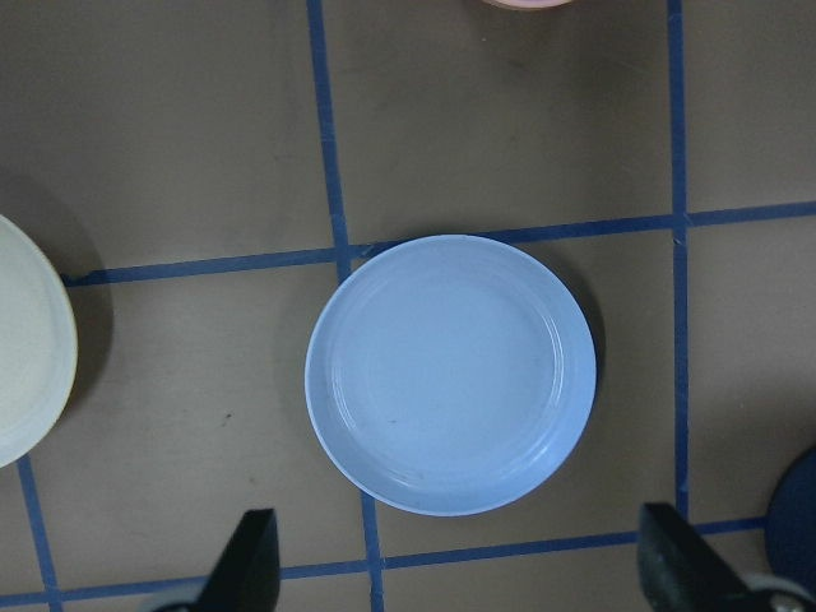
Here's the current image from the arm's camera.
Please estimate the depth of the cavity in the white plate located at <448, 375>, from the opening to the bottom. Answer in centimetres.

1.8

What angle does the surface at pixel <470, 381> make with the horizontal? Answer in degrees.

0

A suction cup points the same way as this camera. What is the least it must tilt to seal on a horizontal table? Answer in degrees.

10

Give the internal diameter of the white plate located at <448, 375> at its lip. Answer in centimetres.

19.3

